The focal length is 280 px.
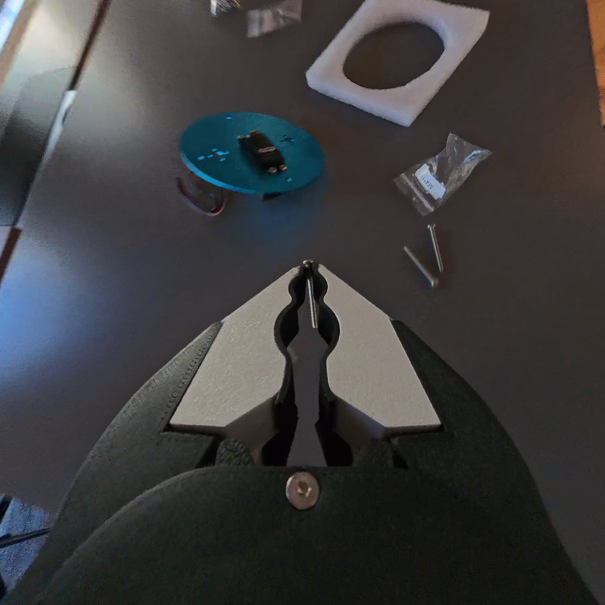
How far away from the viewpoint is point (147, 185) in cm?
31.0

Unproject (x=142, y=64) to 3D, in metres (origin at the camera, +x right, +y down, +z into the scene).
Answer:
(-0.206, -0.309, 0.363)

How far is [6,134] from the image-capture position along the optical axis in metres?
0.418

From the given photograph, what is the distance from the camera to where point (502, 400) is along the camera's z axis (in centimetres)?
17.7

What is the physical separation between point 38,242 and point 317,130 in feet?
1.135

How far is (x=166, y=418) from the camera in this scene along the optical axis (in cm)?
6.8

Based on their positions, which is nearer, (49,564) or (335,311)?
(49,564)

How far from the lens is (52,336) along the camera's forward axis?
298mm

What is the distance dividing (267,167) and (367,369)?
20.0cm

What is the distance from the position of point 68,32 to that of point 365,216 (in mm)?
579

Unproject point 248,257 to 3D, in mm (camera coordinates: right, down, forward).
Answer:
(-47, -42, 254)

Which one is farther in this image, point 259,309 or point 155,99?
point 155,99

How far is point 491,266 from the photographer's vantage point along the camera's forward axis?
0.194m

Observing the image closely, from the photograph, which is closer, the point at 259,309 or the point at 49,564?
the point at 49,564

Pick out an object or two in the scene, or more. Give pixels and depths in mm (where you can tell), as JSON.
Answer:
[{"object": "oval cut-out", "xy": [397, 57], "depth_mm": 254}, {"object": "small black servo-like block", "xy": [261, 151], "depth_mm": 223}, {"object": "long thin silver machine screw", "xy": [310, 292]}, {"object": "dark grey table", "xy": [121, 285], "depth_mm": 288}]

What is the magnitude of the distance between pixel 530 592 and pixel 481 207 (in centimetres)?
22.4

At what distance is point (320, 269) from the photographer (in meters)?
0.127

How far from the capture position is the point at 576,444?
0.529ft
